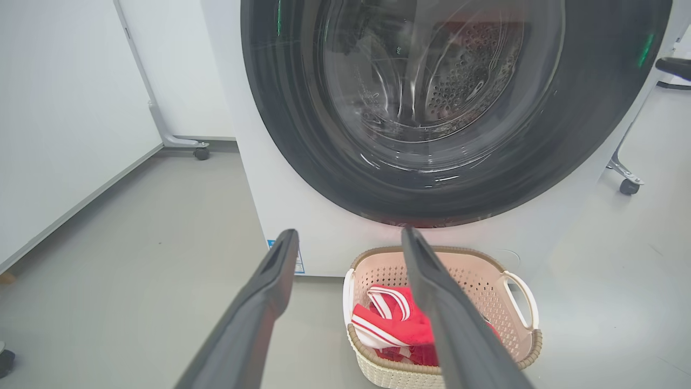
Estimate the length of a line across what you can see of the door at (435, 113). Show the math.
Physical size ≈ 44.4 cm
Endpoints: (259, 113), (625, 113)
Apparent size = 625 - 259 = 366 px
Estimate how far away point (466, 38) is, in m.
0.340
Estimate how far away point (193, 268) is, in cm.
61.7
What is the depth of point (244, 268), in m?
0.615
